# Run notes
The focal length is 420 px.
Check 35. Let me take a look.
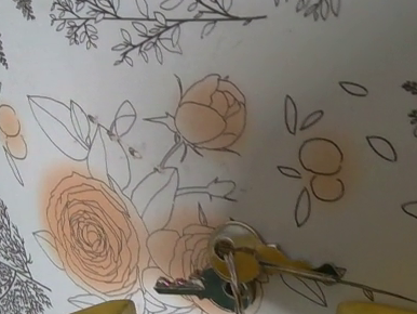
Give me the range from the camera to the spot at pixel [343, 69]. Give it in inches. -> Approximately 3.0 in
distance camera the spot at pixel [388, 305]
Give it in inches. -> Approximately 3.3 in
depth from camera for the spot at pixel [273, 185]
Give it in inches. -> Approximately 3.5 in
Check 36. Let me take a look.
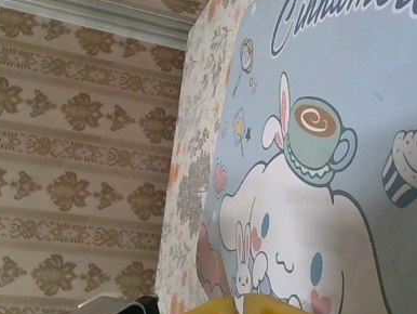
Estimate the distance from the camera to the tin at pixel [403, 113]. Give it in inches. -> Approximately 3.1 in
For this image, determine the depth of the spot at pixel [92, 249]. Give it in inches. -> Approximately 29.3 in
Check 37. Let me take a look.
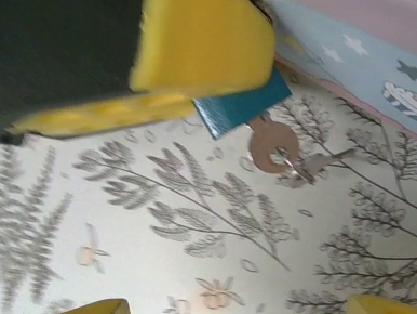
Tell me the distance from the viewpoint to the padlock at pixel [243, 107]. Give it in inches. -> Approximately 4.3 in
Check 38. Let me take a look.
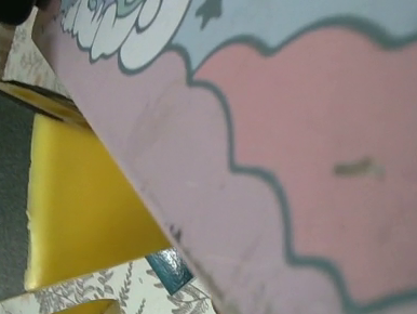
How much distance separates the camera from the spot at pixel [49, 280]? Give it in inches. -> Approximately 3.3 in
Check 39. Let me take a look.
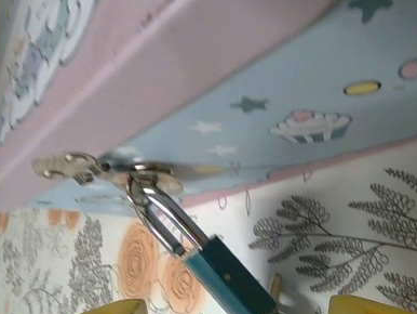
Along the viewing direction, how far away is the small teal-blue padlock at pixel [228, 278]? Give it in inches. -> Approximately 4.3 in
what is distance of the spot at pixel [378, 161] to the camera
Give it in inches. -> Approximately 4.2 in
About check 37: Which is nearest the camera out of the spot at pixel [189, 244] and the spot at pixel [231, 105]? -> The spot at pixel [231, 105]
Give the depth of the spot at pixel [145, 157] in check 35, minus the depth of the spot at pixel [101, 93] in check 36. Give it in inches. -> -26.3 in
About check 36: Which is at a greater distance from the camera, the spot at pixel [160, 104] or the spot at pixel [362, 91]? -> The spot at pixel [160, 104]
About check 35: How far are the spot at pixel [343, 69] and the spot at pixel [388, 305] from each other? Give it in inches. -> Approximately 1.9 in
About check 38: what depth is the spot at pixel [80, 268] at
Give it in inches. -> Approximately 3.4 in
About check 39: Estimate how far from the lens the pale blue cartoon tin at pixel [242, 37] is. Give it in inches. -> Approximately 2.2 in
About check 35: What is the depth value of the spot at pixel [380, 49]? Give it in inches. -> Approximately 2.8 in
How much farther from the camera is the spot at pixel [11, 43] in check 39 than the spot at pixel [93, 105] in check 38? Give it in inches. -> 1.9 in
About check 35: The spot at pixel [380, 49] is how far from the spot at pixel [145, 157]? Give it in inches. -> Approximately 2.4 in
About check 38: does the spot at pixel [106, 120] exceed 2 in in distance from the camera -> Yes
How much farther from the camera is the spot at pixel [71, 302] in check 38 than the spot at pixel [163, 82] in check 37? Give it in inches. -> 7.3 in
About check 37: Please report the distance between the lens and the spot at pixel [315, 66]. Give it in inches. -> Approximately 5.0 in
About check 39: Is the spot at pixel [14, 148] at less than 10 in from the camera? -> Yes
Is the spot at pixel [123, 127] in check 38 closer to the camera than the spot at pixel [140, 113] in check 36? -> Yes
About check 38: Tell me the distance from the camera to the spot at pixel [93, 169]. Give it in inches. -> Approximately 3.4 in
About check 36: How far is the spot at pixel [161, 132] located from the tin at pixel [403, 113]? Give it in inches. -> Approximately 28.8 in
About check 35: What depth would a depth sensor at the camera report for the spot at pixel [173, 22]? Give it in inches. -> Approximately 3.6 in
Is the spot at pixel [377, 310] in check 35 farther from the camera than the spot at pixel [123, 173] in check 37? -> No
